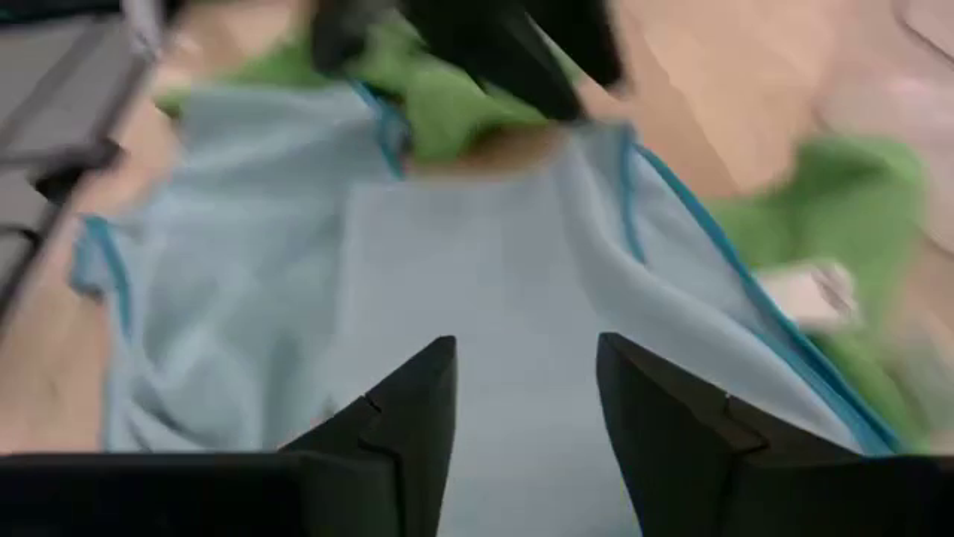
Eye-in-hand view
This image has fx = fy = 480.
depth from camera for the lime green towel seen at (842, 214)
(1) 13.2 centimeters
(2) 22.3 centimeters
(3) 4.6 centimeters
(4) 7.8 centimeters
2

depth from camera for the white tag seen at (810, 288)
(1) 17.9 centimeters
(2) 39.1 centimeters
1

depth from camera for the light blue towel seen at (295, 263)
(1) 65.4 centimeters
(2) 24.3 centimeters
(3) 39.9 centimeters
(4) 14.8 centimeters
2

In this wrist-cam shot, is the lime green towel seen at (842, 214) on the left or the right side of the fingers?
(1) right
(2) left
1

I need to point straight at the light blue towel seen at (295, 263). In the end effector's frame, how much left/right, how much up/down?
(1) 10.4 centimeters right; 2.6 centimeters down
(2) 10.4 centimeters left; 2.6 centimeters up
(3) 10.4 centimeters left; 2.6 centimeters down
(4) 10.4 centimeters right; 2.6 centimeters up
3

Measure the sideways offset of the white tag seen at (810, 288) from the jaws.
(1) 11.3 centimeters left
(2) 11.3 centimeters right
2

